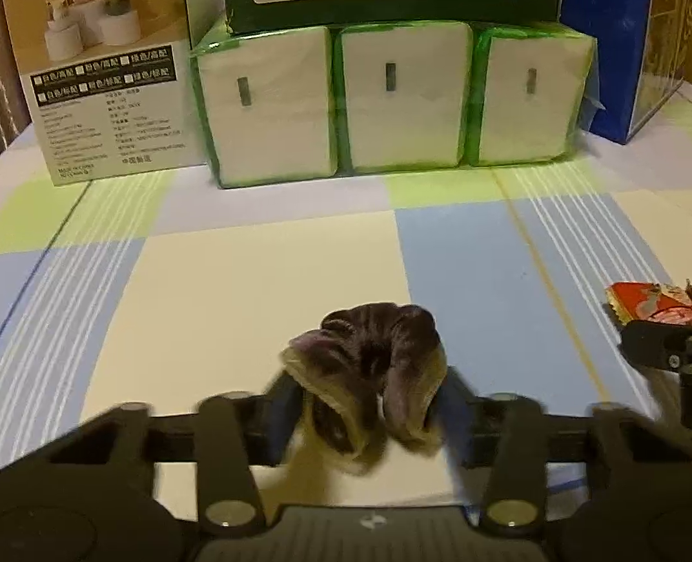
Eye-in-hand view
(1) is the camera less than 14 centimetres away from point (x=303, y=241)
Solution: No
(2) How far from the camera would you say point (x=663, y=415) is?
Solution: Around 16.1 centimetres
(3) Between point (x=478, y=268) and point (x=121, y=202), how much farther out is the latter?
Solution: Around 6.2 centimetres
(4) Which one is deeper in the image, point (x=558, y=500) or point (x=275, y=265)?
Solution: Point (x=275, y=265)
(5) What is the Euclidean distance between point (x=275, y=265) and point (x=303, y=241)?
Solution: Around 2.3 centimetres
